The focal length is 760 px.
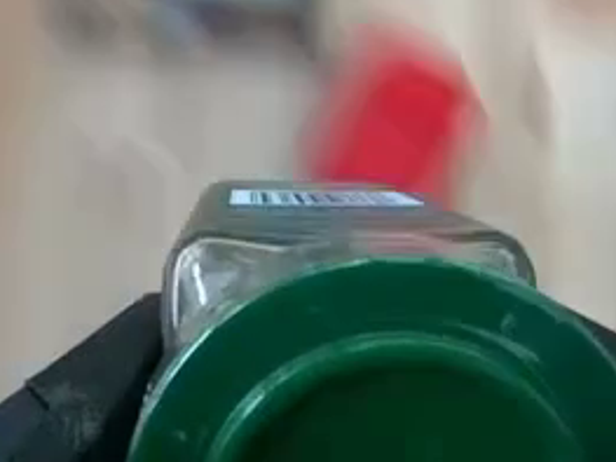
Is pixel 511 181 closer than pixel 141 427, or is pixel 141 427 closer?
pixel 141 427

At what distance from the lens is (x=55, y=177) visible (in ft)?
1.07

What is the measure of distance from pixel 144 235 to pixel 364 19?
146 millimetres

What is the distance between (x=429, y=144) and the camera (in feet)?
0.88

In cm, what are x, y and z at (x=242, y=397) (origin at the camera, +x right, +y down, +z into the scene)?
(-0.6, 1.4, 6.5)

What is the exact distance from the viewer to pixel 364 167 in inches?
10.38

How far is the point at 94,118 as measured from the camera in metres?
0.33

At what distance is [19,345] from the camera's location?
0.31 m

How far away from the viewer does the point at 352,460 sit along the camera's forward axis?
0.215ft

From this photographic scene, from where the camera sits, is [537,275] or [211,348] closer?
[211,348]

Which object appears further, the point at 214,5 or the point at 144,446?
the point at 214,5

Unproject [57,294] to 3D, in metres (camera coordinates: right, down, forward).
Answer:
(-0.107, 0.027, 0.319)

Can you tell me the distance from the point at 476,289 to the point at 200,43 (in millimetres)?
300

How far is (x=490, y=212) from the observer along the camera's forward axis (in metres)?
0.36

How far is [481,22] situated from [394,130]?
0.446ft

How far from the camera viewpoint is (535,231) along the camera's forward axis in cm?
36.2

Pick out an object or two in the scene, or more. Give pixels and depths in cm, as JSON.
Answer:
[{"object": "green-lidded jar", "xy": [392, 430], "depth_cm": 6.6}]

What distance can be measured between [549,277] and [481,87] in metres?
0.10
